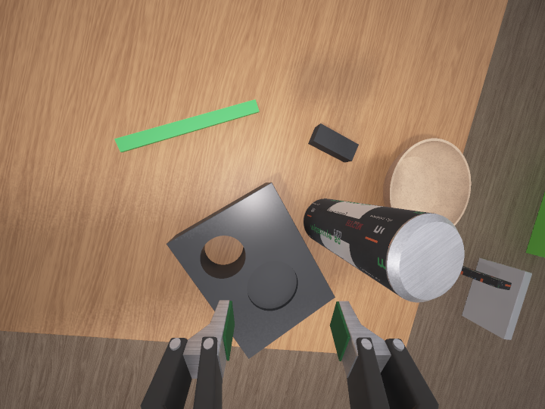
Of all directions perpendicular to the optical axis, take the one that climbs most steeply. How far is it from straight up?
77°
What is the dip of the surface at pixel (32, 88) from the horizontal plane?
0°
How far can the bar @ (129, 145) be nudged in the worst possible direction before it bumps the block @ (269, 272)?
2.9 inches
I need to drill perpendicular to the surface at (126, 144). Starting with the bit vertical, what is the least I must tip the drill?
0°
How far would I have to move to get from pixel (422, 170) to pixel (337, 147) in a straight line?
5.3 inches
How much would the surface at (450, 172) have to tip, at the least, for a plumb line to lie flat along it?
34°
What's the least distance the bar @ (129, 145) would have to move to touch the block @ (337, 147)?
2.5 inches
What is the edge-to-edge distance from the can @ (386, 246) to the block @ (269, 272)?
0.5 inches
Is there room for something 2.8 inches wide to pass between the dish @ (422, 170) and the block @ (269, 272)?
yes
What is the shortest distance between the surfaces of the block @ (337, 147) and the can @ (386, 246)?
1.9 inches
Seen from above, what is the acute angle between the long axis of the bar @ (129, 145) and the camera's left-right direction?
19°
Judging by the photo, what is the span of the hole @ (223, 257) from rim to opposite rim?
1.6 inches
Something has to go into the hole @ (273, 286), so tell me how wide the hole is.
2.1 inches
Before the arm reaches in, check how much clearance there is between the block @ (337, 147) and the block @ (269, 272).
2.6 inches
